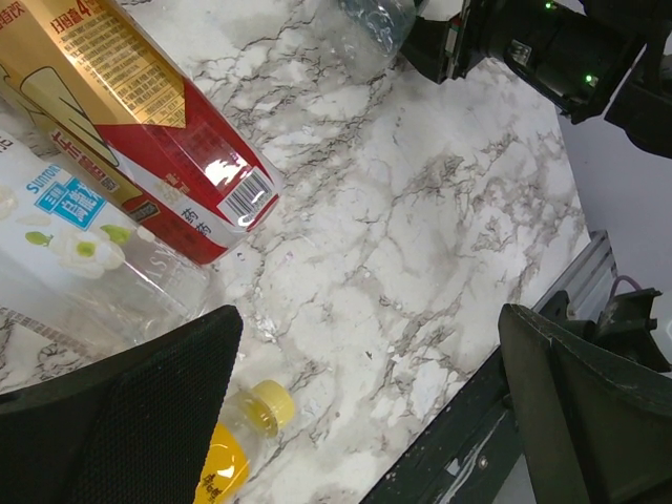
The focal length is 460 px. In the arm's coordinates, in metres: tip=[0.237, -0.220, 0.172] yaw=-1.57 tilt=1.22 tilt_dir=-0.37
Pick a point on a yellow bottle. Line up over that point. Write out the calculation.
Yellow bottle: pixel (257, 410)
Where the gripper would land: (175, 327)
Error right in the image ≈ 0.040 m
Error up in the image ≈ -0.047 m
Image right, in the arm's axes = (cos(yaw), sin(yaw)) = (cos(-1.57), sin(-1.57)) = (0.001, -1.000)
Image up, in the arm's axes = (-sin(yaw), cos(yaw)) = (1.000, 0.001)
Move = error right * image right + error up * image up = 0.040 * (0.001, -1.000) + (-0.047) * (1.000, 0.001) = (-0.047, -0.040) m
Goal = tip + move = (0.237, -0.220) + (-0.047, -0.040) = (0.190, -0.260) m
Length of the move = sqrt((-0.047)^2 + (-0.040)^2) = 0.062 m
Lined up before the move (within 0.02 m)? 0.062 >= 0.02, so no
